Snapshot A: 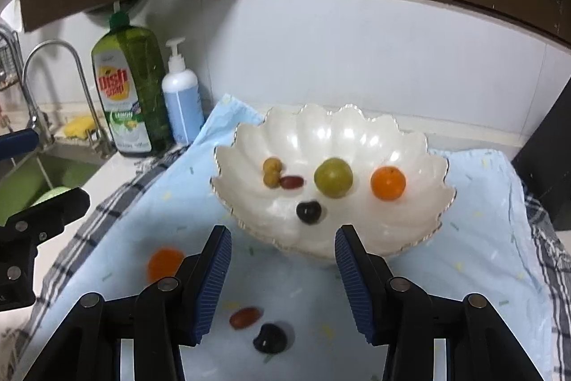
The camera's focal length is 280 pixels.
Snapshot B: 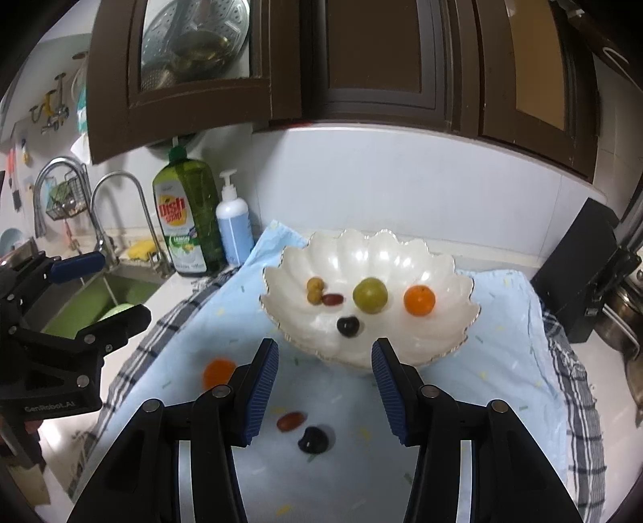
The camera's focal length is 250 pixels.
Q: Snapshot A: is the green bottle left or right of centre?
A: Left.
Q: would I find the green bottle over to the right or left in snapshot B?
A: Left.
